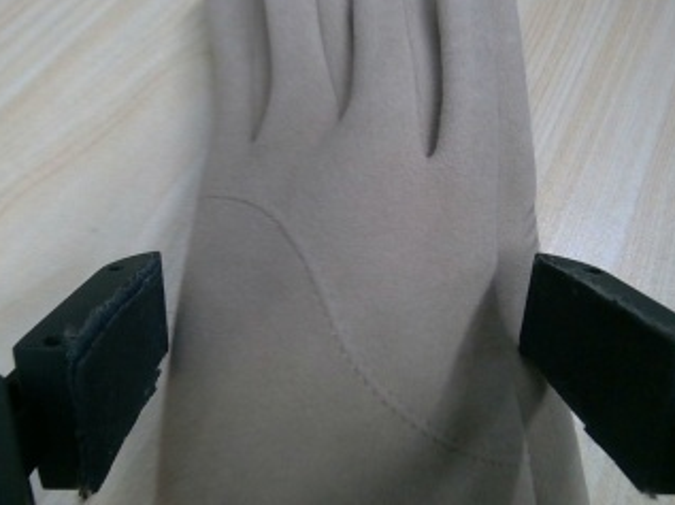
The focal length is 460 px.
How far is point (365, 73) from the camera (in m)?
0.142
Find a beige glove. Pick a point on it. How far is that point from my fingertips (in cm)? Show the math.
Where the fingertips would meet: pixel (344, 280), depth: about 11.4 cm
Beige glove: pixel (356, 395), depth: about 9.9 cm
Ahead = object depth - fingertip depth = 9.9 - 11.4 = -1.5 cm
Right of the fingertips: about 0.2 cm
Down from the fingertips: about 2.4 cm
Distance = sqrt(ahead^2 + right^2 + down^2) = sqrt((-1.5)^2 + 0.2^2 + 2.4^2) = 2.8 cm
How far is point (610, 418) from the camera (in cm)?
7.4
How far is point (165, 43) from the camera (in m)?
0.156
